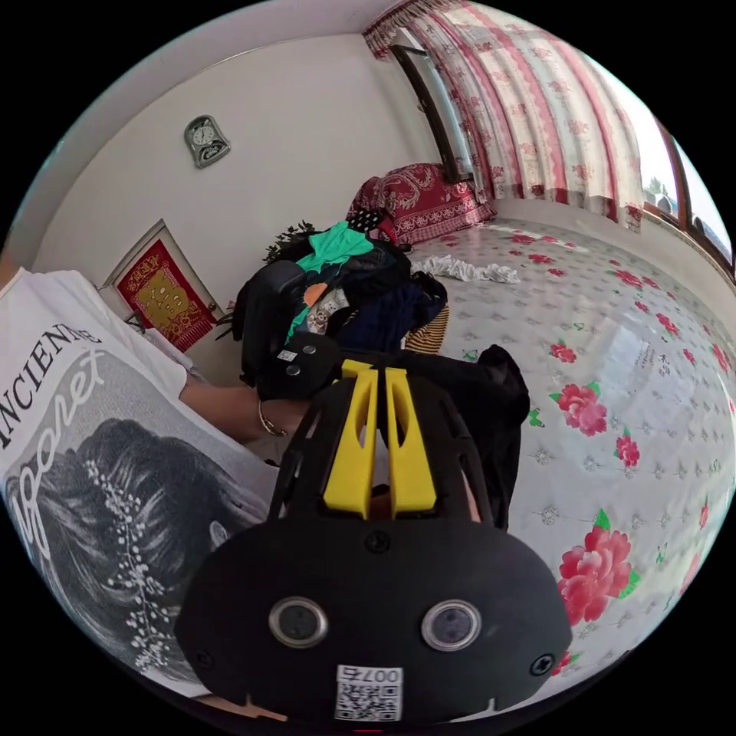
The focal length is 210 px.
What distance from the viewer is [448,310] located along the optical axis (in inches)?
31.33

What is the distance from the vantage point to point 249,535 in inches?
1.73

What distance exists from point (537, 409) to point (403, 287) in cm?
68.7

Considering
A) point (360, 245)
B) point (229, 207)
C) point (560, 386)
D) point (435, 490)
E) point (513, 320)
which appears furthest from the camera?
point (229, 207)

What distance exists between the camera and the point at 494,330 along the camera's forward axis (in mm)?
646

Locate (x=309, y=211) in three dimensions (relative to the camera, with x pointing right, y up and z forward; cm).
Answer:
(-53.3, 148.7, 156.3)

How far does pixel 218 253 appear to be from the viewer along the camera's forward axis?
1448mm

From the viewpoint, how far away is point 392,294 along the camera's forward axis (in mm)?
842

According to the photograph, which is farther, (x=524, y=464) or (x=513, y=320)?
(x=513, y=320)

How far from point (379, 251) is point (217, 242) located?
1.610 meters

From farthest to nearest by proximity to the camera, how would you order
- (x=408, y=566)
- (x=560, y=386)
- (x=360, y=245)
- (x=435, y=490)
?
(x=360, y=245) → (x=560, y=386) → (x=435, y=490) → (x=408, y=566)

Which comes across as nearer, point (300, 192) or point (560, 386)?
point (560, 386)

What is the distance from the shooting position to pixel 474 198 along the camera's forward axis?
1.419m

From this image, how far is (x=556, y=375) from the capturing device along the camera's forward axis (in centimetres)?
45.8

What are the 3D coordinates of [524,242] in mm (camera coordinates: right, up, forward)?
(1077, 925, 1074)

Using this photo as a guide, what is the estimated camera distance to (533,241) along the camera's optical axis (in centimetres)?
105.2

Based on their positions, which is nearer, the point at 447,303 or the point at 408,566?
the point at 408,566

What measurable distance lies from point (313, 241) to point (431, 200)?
1339 mm

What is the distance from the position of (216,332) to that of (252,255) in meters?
1.030

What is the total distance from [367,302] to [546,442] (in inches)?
29.41

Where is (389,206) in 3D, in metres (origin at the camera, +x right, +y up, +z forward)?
(0.163, 1.347, 1.385)

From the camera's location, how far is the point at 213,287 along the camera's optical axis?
1.612 metres

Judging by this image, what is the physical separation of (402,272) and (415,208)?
3.308ft
